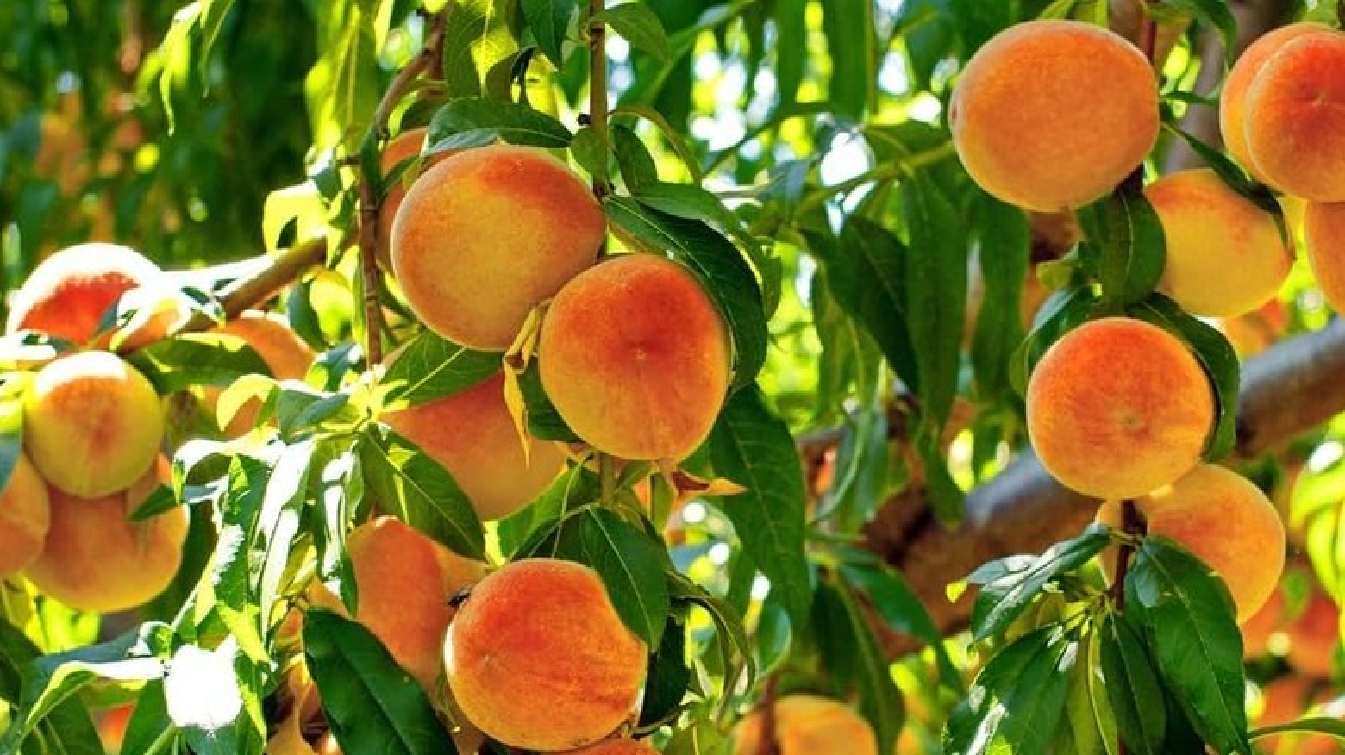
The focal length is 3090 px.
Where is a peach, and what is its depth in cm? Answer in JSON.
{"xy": [492, 240], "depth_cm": 99.5}
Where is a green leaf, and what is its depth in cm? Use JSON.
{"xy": [935, 292], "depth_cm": 127.4}
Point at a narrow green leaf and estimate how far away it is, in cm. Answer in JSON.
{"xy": [764, 495], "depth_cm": 117.2}
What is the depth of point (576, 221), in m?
1.01
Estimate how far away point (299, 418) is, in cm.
100.7
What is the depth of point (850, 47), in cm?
146.1
